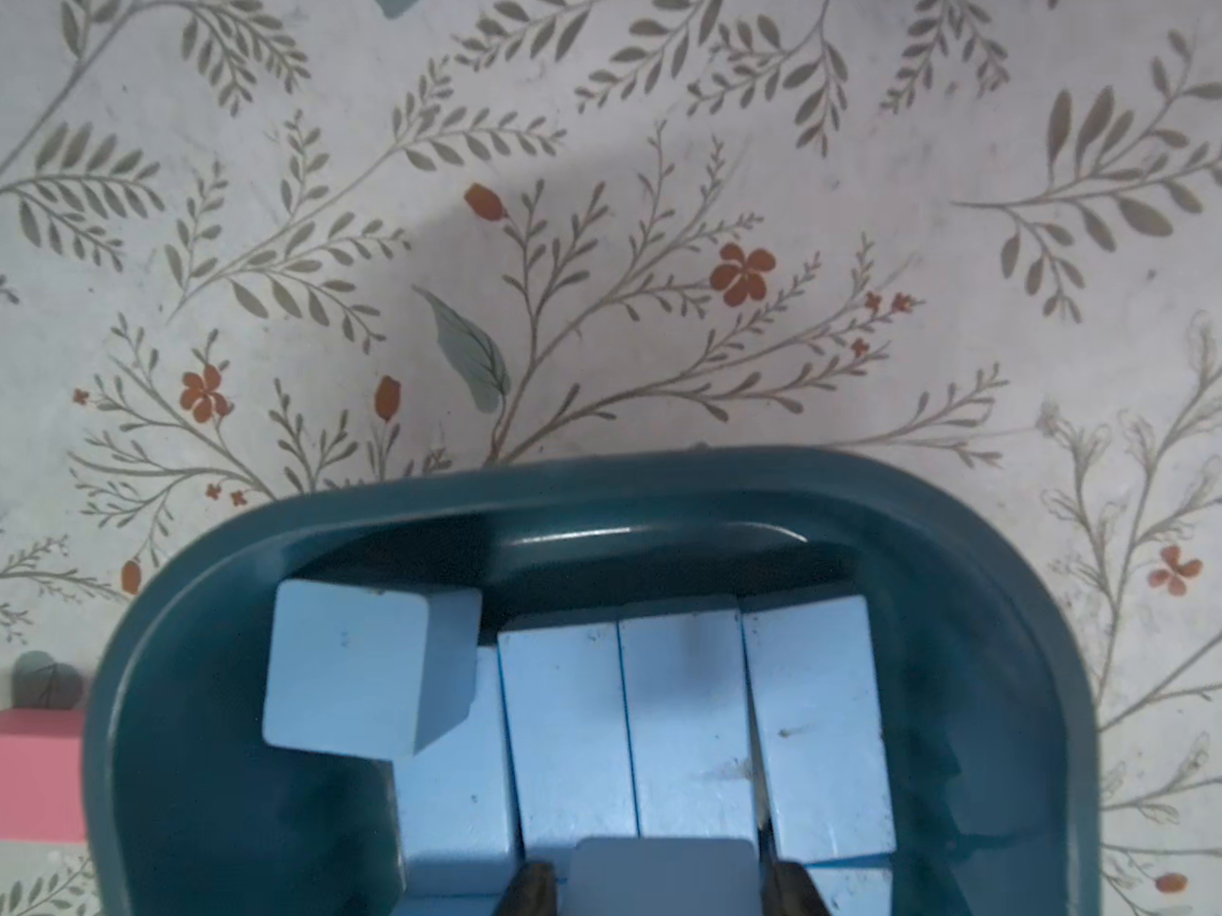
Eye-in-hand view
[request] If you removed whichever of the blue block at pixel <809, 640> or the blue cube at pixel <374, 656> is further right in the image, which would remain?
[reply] the blue cube
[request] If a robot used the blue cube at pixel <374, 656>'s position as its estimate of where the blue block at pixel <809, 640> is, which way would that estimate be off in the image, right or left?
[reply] left
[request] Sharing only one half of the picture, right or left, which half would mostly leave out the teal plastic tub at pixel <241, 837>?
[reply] right
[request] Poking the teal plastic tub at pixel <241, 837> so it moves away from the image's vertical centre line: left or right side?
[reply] right
